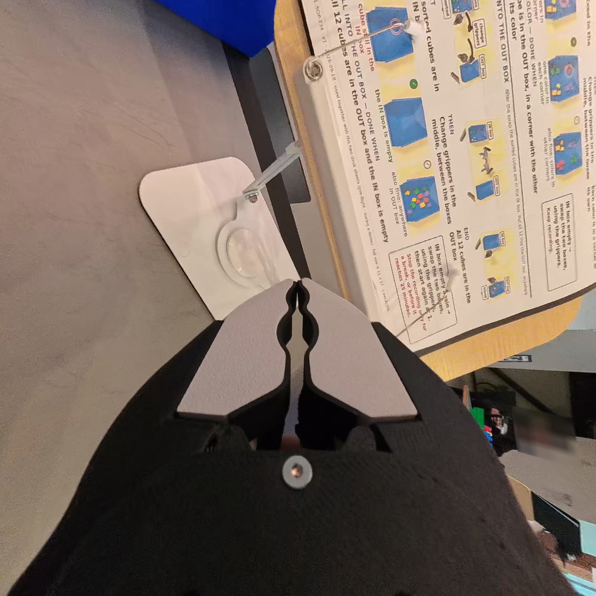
Q1. Which is closer to the camera if you compare the printed sheet @ <419, 161> and the white rounded plate @ <180, 206>?
A1. The printed sheet

Q2. Estimate how far from the lens the spot at pixel <314, 468> is. Answer in mm.
A2. 50 millimeters

Q3. Distance, the spot at pixel <502, 345> to the grey matt table @ <80, 161> in mm?
A3. 409 millimeters

Q4. how far apart the white rounded plate @ <180, 206> and the printed sheet @ <419, 161>
Answer in mm.
A4. 229 millimeters

Q5. The spot at pixel <270, 34> is how far from the camera in mm?
A5. 342 millimeters

